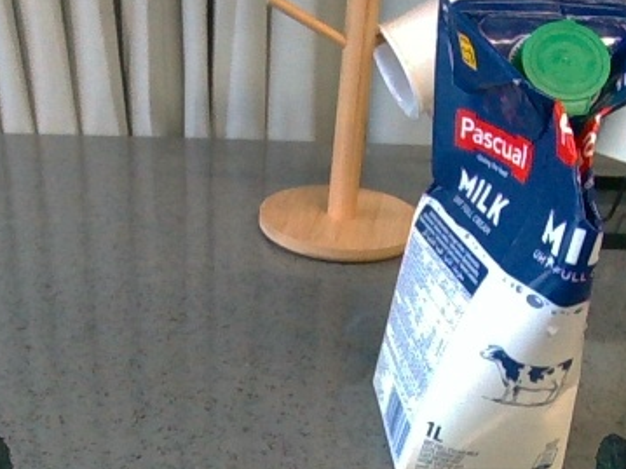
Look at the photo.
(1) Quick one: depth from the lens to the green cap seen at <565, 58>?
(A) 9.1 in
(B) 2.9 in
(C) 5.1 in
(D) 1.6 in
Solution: A
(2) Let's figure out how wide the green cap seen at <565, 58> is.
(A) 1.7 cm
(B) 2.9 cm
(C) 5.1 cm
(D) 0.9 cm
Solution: B
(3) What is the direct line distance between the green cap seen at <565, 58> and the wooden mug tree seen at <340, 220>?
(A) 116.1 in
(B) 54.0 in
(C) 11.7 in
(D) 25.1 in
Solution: C
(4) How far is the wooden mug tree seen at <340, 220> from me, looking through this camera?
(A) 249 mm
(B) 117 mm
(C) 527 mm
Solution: C
